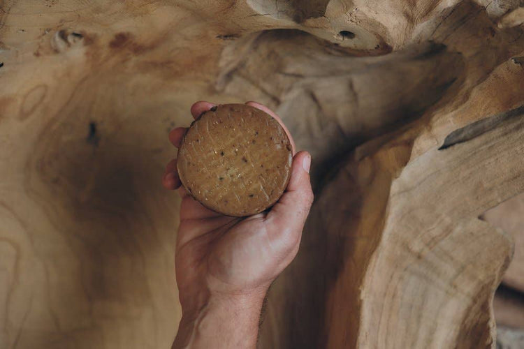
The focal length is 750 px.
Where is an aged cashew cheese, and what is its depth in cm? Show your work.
Pixel: (235, 160)
Opposite edges: (182, 144), (290, 175)
Span in the image = √((290 − 182)² + (175 − 144)²) = 112 px
True span ≈ 9.0 cm
Distance from the camera = focal length × true span ÷ span in the image = 750 × 9.0 ÷ 112 = 60.3 cm
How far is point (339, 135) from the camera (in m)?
0.736
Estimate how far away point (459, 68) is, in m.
0.660
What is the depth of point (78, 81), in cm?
66.8
